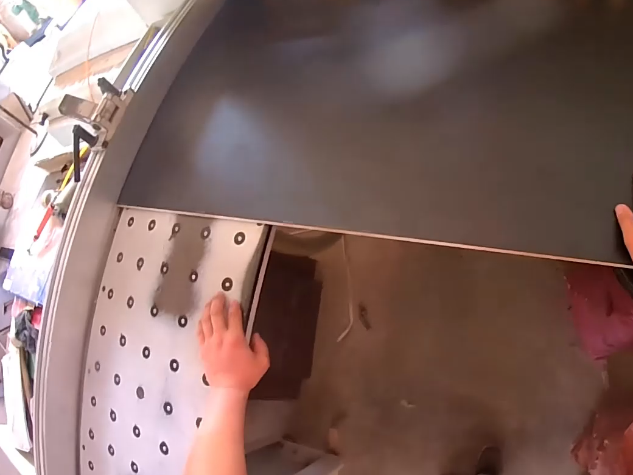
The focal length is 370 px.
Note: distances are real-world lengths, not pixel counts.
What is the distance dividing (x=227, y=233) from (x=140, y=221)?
246 millimetres

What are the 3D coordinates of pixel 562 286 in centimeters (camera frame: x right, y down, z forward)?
(87.1, 17.9, 111.8)

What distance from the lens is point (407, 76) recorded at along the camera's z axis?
711 mm

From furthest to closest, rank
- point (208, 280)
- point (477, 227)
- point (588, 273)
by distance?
point (588, 273), point (208, 280), point (477, 227)

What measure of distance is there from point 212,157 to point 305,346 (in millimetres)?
1043

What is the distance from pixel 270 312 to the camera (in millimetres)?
1572

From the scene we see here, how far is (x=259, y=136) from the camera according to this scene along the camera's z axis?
666 mm

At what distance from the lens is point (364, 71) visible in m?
0.706

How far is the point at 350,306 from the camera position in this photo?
1.479 metres

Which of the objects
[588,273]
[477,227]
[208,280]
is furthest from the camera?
[588,273]

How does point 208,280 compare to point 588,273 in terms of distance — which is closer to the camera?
point 208,280

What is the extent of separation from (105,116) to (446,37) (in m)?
0.773

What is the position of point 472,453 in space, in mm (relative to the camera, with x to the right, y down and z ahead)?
(545, 824, 1144)

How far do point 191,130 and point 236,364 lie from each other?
0.493m

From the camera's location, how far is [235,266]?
59.6 centimetres

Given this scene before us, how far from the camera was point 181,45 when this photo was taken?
86.1 centimetres

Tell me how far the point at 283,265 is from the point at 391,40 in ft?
3.570

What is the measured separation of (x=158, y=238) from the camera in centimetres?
68.5

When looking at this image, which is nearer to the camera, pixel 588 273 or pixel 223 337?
pixel 223 337

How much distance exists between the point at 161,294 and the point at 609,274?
117.5 centimetres

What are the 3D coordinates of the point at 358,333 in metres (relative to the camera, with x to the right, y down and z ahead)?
(0.159, 0.377, 1.436)

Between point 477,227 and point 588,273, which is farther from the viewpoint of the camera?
point 588,273

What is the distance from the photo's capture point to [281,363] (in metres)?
1.549
